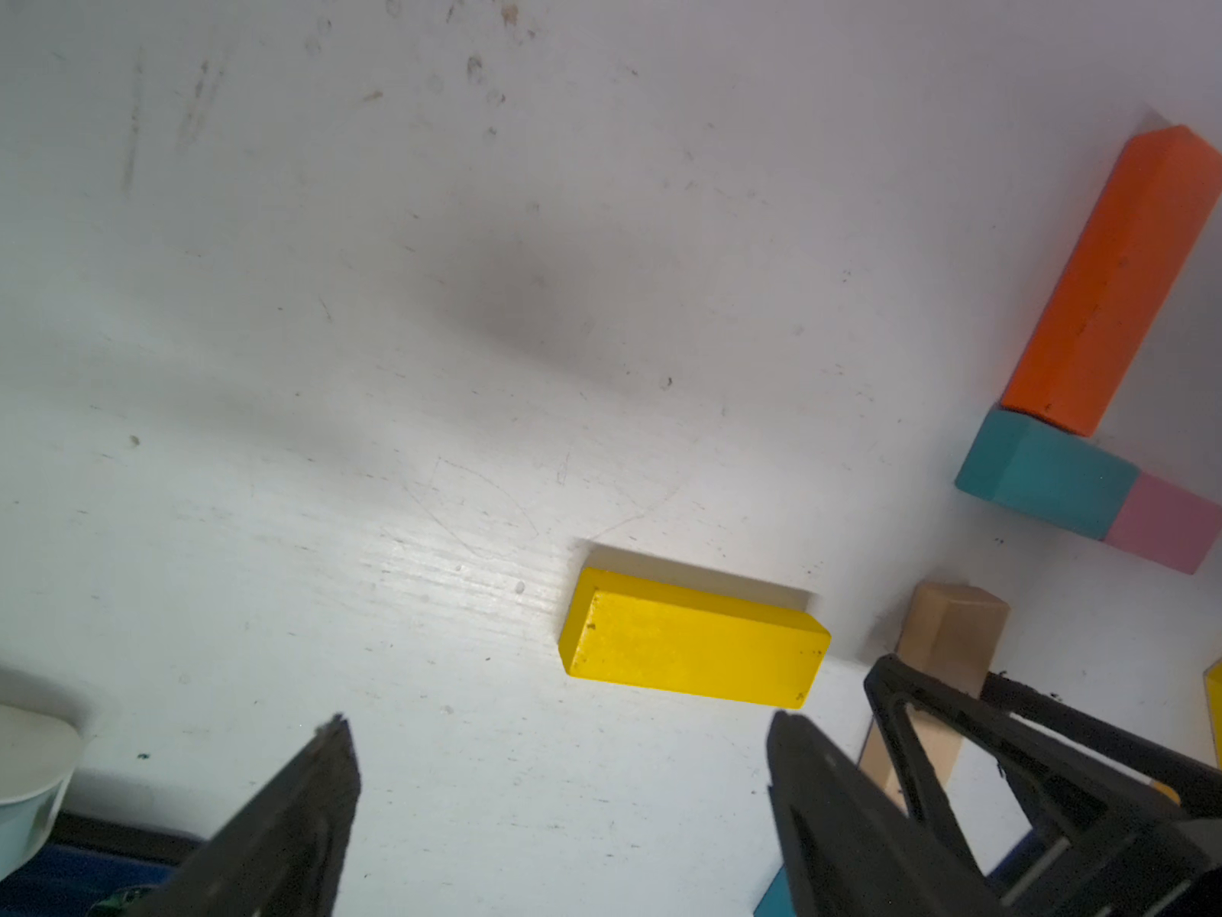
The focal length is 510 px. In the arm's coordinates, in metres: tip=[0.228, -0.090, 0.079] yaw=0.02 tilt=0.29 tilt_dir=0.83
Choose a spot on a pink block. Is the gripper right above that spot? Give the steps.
Pink block: pixel (1168, 523)
Going straight down, the gripper lands at: (529, 561)
Error right in the picture ≈ 0.249 m
Error up in the picture ≈ -0.005 m (as if seen from straight overhead; perspective puts the point's pixel above the landing spot)
Picture right, in the arm's axes = (cos(yaw), sin(yaw)) = (cos(0.02), sin(0.02)) = (1.000, 0.020)
Picture up, in the arm's axes = (-sin(yaw), cos(yaw)) = (-0.020, 1.000)
Move = error right * picture right + error up * picture up = 0.249 * (1.000, 0.020) + (-0.005) * (-0.020, 1.000) = (0.249, 0.000) m
New position = tip + move = (0.228, -0.090) + (0.249, 0.000) = (0.477, -0.090) m
Length of the move = sqrt(0.249^2 + 0.000^2) = 0.249 m
Lined up (within 0.02 m)? 0.249 >= 0.02, so no
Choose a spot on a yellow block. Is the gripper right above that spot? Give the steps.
Yellow block: pixel (648, 635)
Going straight down, the gripper lands at: (529, 561)
Error right in the picture ≈ 0.037 m
Error up in the picture ≈ -0.023 m
Picture right, in the arm's axes = (cos(yaw), sin(yaw)) = (cos(0.02), sin(0.02)) = (1.000, 0.020)
Picture up, in the arm's axes = (-sin(yaw), cos(yaw)) = (-0.020, 1.000)
Move = error right * picture right + error up * picture up = 0.037 * (1.000, 0.020) + (-0.023) * (-0.020, 1.000) = (0.037, -0.022) m
New position = tip + move = (0.228, -0.090) + (0.037, -0.022) = (0.265, -0.112) m
Length of the move = sqrt(0.037^2 + (-0.022)^2) = 0.043 m
Lined up (within 0.02 m)? 0.043 >= 0.02, so no
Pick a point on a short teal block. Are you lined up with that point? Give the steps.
Short teal block: pixel (1035, 469)
Going straight down, the gripper lands at: (529, 561)
Error right in the picture ≈ 0.174 m
Error up in the picture ≈ 0.022 m
Picture right, in the arm's axes = (cos(yaw), sin(yaw)) = (cos(0.02), sin(0.02)) = (1.000, 0.020)
Picture up, in the arm's axes = (-sin(yaw), cos(yaw)) = (-0.020, 1.000)
Move = error right * picture right + error up * picture up = 0.174 * (1.000, 0.020) + 0.022 * (-0.020, 1.000) = (0.174, 0.025) m
New position = tip + move = (0.228, -0.090) + (0.174, 0.025) = (0.402, -0.065) m
Length of the move = sqrt(0.174^2 + 0.025^2) = 0.176 m
Lined up (within 0.02 m)? 0.176 >= 0.02, so no
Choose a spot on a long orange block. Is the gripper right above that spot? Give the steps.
Long orange block: pixel (1168, 179)
Going straight down, the gripper lands at: (529, 561)
Error right in the picture ≈ 0.201 m
Error up in the picture ≈ 0.108 m
Picture right, in the arm's axes = (cos(yaw), sin(yaw)) = (cos(0.02), sin(0.02)) = (1.000, 0.020)
Picture up, in the arm's axes = (-sin(yaw), cos(yaw)) = (-0.020, 1.000)
Move = error right * picture right + error up * picture up = 0.201 * (1.000, 0.020) + 0.108 * (-0.020, 1.000) = (0.199, 0.112) m
New position = tip + move = (0.228, -0.090) + (0.199, 0.112) = (0.427, 0.022) m
Length of the move = sqrt(0.199^2 + 0.112^2) = 0.228 m
Lined up (within 0.02 m)? 0.228 >= 0.02, so no
